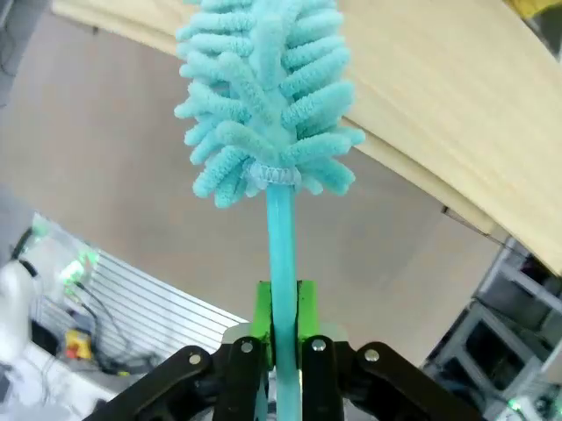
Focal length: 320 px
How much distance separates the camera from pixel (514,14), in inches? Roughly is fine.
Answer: Approximately 8 inches
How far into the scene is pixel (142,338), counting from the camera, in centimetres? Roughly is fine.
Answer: Approximately 84 centimetres
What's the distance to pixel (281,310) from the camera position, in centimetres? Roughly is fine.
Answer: Approximately 13 centimetres
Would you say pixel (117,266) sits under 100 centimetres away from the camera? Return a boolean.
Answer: True
